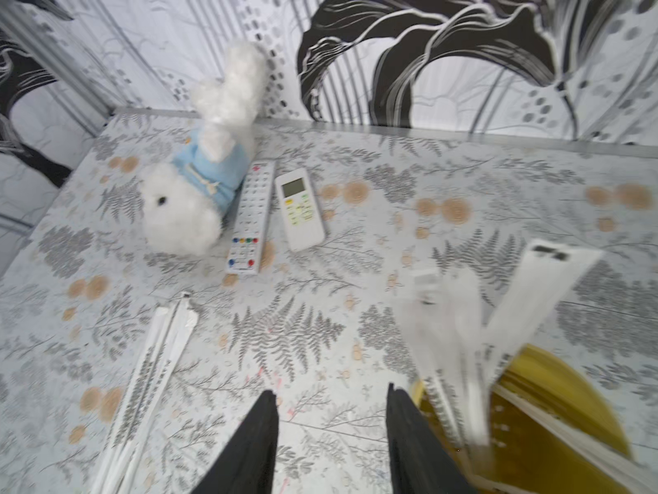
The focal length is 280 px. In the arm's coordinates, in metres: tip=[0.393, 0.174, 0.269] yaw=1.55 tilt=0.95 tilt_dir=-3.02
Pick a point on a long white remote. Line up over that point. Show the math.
Long white remote: pixel (251, 218)
Spot straight below the gripper: (375, 402)
Gap right in the image ≈ -0.171 m
Gap up in the image ≈ 0.228 m
Image right, in the arm's axes = (cos(yaw), sin(yaw)) = (cos(1.55), sin(1.55)) = (0.021, 1.000)
Image up, in the arm's axes = (-sin(yaw), cos(yaw)) = (-1.000, 0.021)
Move = gap right · image right + gap up · image up = -0.171 · (0.021, 1.000) + 0.228 · (-1.000, 0.021) = (-0.232, -0.166) m
New position = tip + move = (0.393, 0.174) + (-0.232, -0.166) = (0.161, 0.008) m
Distance to move = √((-0.232)² + (-0.166)²) = 0.285 m
Already lined up (within 0.02 m)? 0.285 ≥ 0.02, so no
